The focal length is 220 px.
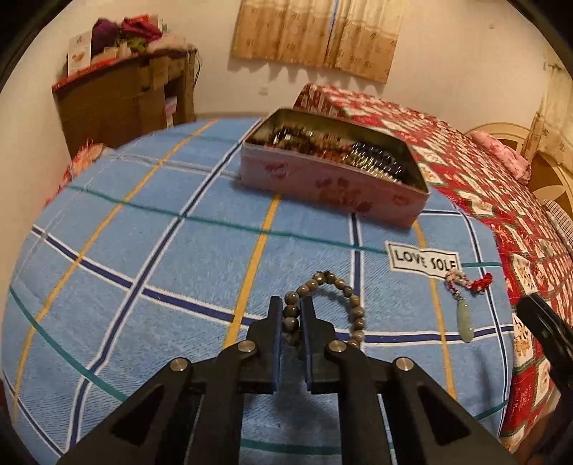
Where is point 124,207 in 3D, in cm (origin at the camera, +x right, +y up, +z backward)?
(-16.7, 3.9, -17.7)

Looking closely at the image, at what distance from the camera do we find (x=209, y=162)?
24.3cm

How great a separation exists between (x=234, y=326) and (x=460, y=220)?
27.8cm

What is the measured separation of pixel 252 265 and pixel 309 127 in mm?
249

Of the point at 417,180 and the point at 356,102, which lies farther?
the point at 356,102

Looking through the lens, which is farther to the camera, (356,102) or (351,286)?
(356,102)

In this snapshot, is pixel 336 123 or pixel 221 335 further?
pixel 336 123

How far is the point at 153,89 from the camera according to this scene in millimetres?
708

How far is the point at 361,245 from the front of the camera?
0.619 ft

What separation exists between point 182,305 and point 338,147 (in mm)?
221

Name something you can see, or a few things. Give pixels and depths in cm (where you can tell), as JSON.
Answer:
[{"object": "red tassel", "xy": [481, 283]}, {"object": "grey-brown bead bracelet", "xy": [346, 290]}, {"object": "open pink tin", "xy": [333, 186], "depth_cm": 20.3}, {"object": "wooden cabinet", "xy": [122, 96]}, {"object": "blue checked cloth", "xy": [150, 250], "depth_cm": 15.4}]

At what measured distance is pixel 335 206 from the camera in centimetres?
22.0

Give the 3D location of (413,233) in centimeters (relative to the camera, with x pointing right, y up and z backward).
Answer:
(13.6, 1.5, -21.3)

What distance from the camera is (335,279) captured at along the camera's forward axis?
15.1 centimetres

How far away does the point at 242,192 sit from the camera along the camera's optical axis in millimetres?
216

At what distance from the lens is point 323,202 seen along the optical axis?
0.220 m

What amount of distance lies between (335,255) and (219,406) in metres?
0.146

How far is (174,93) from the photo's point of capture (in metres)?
1.224
